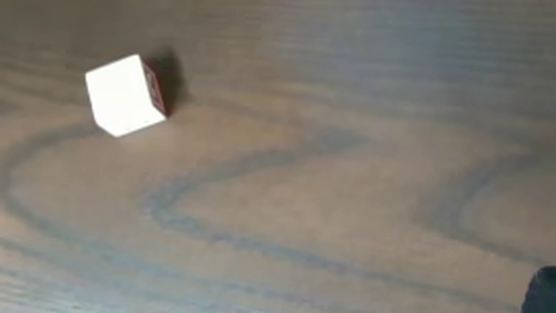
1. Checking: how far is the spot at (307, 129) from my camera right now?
about 344 millimetres
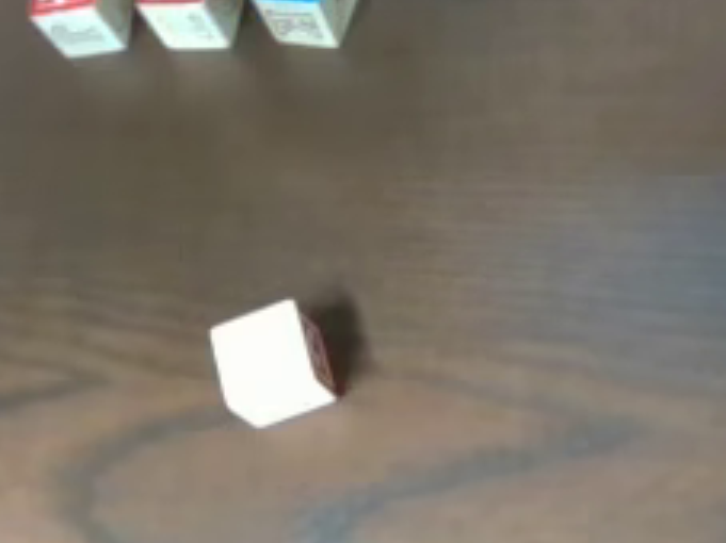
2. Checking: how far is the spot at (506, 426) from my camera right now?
about 339 millimetres
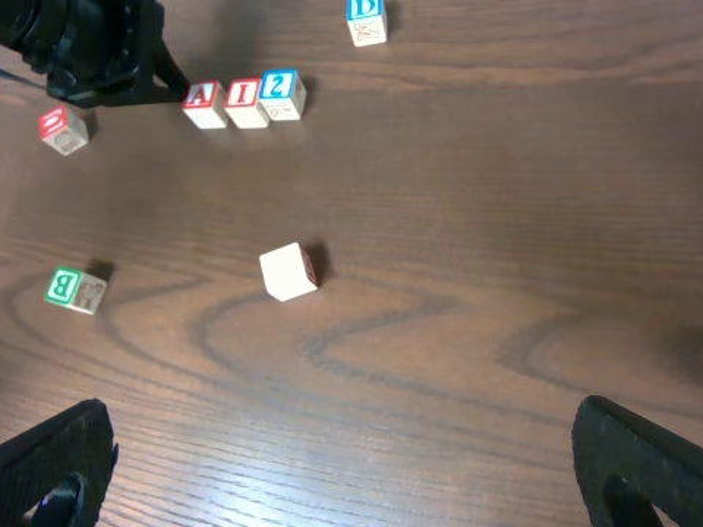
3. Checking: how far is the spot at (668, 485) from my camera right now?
about 67 millimetres
